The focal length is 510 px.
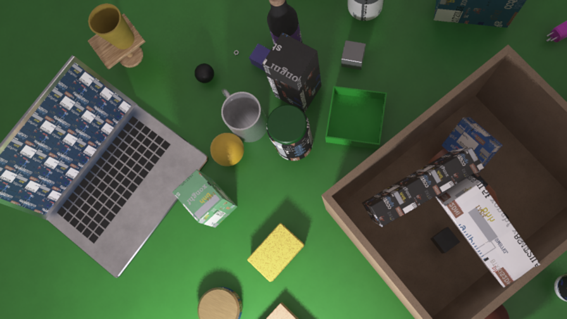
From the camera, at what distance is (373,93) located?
3.467 feet

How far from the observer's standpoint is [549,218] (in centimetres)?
99.8

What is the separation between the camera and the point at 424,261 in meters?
1.009

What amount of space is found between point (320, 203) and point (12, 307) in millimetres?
687

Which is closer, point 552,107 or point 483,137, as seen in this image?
point 552,107

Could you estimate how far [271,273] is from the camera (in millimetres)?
1005

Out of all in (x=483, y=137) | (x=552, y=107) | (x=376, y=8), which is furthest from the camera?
(x=376, y=8)

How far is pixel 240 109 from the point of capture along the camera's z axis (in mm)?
1108

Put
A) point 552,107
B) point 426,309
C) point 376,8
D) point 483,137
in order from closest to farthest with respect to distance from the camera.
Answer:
point 552,107
point 483,137
point 426,309
point 376,8

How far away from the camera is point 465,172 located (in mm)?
807

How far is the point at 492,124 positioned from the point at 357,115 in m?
0.274

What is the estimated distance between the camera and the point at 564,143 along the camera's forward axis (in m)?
0.894

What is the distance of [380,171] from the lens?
1.025 metres

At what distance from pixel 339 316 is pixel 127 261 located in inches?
17.65

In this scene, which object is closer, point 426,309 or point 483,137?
point 483,137

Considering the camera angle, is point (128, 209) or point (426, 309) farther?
point (128, 209)

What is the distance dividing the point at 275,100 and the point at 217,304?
1.448ft

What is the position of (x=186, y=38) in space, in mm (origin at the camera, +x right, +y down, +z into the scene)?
(-221, -274, 1170)

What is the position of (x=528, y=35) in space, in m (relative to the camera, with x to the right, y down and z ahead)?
(0.514, -0.260, 1.080)

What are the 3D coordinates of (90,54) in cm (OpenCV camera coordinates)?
(-44.6, -24.4, 119.0)

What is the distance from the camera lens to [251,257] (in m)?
1.016

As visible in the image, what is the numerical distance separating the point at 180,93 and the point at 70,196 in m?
0.325

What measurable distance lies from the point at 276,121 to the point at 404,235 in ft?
1.132
